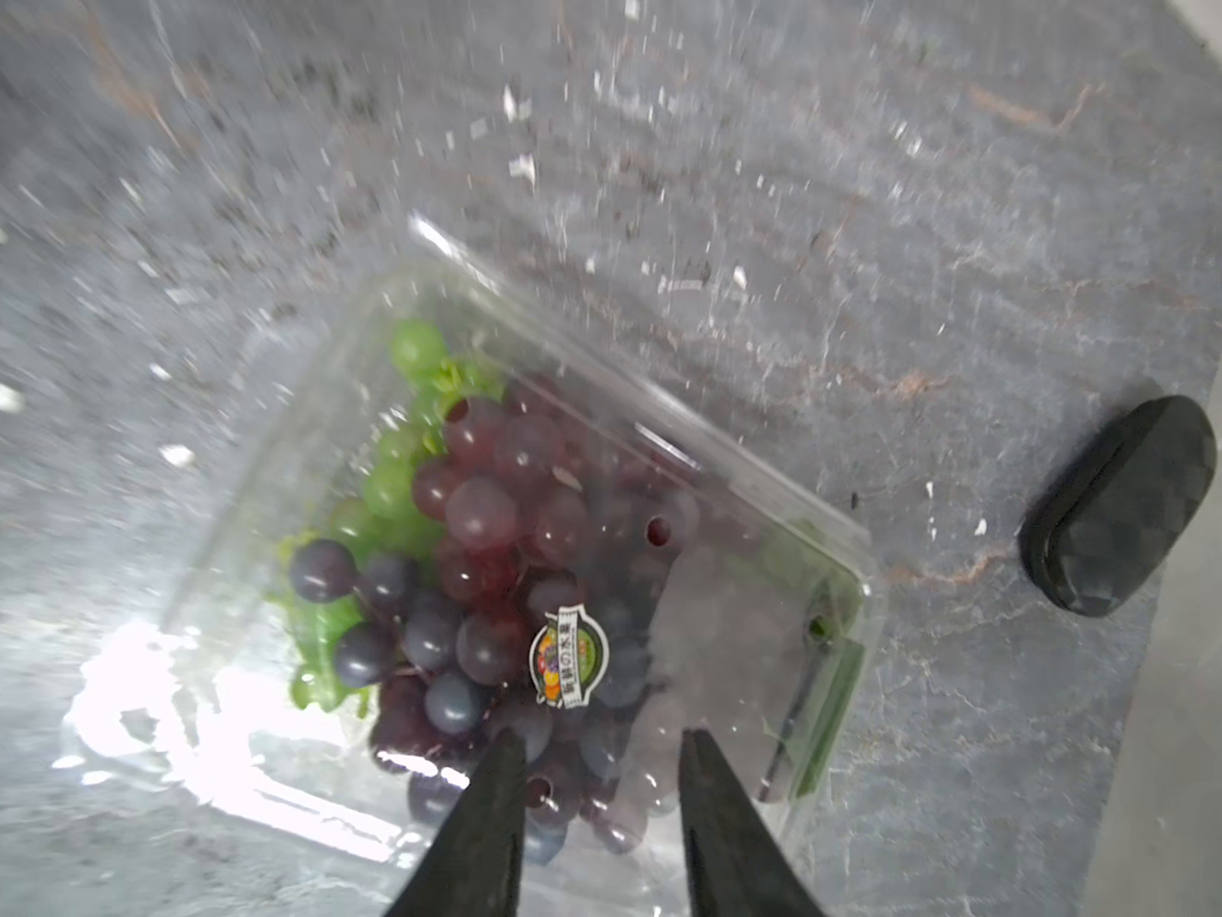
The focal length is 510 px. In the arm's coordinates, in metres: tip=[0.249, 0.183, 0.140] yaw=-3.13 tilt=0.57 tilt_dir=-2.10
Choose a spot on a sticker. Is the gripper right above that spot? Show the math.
Sticker: at (569, 647)
Spot straight below the gripper: (560, 663)
Error right in the image ~ 0.003 m
Error up in the image ~ 0.004 m
Image right, in the arm's axes = (cos(yaw), sin(yaw)) = (cos(-3.13), sin(-3.13)) = (-1.000, -0.012)
Image up, in the arm's axes = (-sin(yaw), cos(yaw)) = (0.012, -1.000)
Move = error right * image right + error up * image up = 0.003 * (-1.000, -0.012) + 0.004 * (0.012, -1.000) = (-0.003, -0.004) m
Target = tip + move = (0.249, 0.183) + (-0.003, -0.004) = (0.246, 0.179) m
Length of the move = sqrt((-0.003)**2 + (-0.004)**2) = 0.005 m
Lined up (within 0.02 m)? 0.005 < 0.02, so yes
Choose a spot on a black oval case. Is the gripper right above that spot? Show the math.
Black oval case: at (1104, 529)
Spot straight below the gripper: (560, 663)
Error right in the image ~ 0.336 m
Error up in the image ~ 0.019 m
Image right, in the arm's axes = (cos(yaw), sin(yaw)) = (cos(-3.13), sin(-3.13)) = (-1.000, -0.012)
Image up, in the arm's axes = (-sin(yaw), cos(yaw)) = (0.012, -1.000)
Move = error right * image right + error up * image up = 0.336 * (-1.000, -0.012) + 0.019 * (0.012, -1.000) = (-0.336, -0.023) m
Target = tip + move = (0.249, 0.183) + (-0.336, -0.023) = (-0.087, 0.160) m
Length of the move = sqrt((-0.336)**2 + (-0.023)**2) = 0.337 m
Lined up (within 0.02 m)? 0.337 >= 0.02, so no
